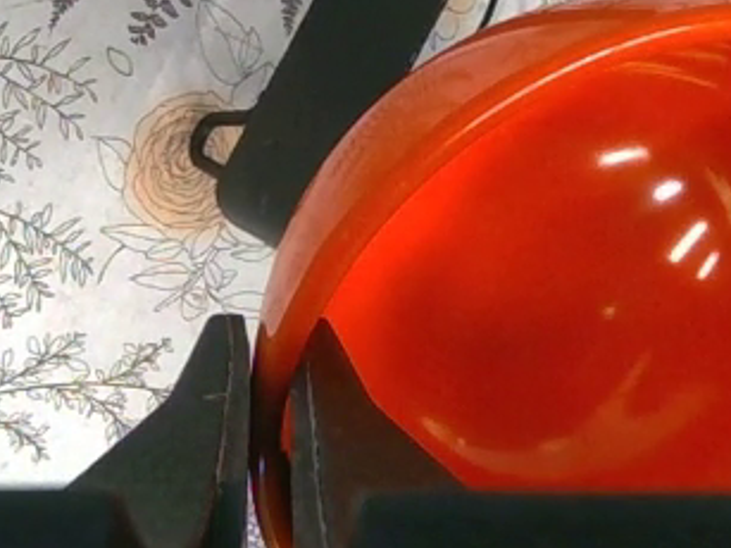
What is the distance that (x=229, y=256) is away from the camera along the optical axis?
11.61 inches

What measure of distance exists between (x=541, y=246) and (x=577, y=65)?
0.063 m

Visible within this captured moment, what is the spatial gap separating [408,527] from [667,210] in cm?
14.5

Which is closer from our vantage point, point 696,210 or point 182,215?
point 696,210

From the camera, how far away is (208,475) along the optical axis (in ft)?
0.281

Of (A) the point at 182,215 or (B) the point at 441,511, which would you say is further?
(A) the point at 182,215

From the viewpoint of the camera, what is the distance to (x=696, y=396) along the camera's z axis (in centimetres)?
18.0

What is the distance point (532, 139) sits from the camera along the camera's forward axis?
0.524 ft

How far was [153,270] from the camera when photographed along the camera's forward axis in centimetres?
28.3

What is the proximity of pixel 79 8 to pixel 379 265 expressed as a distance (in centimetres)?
13.2

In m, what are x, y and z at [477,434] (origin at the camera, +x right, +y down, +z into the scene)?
(0.019, 0.027, 0.178)

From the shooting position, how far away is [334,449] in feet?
0.306

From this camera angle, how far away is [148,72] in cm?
26.3

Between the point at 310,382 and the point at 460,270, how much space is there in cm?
6.2

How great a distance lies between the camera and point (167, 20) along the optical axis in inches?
10.29

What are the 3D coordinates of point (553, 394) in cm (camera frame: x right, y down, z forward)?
(3.2, 2.0, 18.0)

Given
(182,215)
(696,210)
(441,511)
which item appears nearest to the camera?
(441,511)

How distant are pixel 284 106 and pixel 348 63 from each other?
2.0cm

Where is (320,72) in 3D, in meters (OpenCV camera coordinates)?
(-0.011, -0.047, 0.237)

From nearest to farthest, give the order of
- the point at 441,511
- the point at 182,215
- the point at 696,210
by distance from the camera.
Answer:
the point at 441,511 < the point at 696,210 < the point at 182,215

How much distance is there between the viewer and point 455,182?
159mm

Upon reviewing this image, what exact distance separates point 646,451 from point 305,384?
0.298ft
